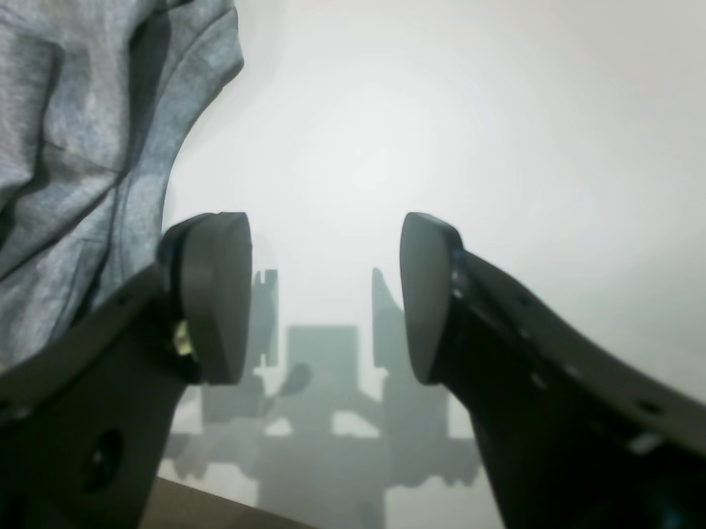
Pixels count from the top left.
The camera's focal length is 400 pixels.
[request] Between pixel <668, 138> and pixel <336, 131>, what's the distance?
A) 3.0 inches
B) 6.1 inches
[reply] B
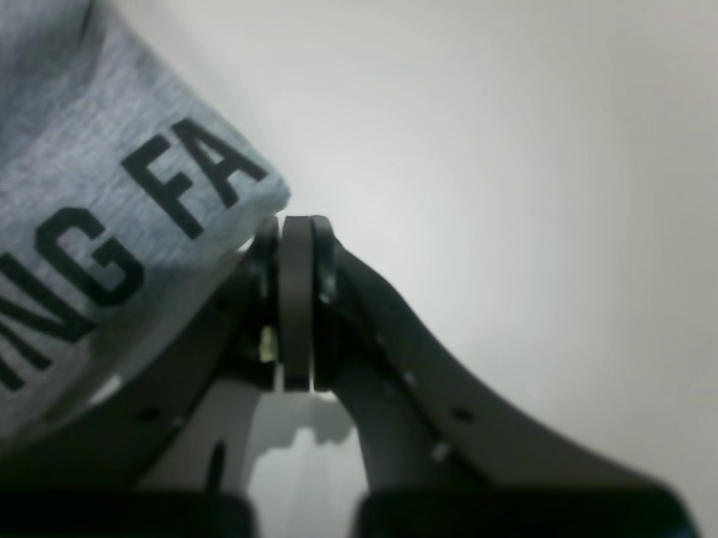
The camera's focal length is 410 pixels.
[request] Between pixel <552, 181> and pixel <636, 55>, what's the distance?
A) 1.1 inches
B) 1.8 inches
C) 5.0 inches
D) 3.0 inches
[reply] D
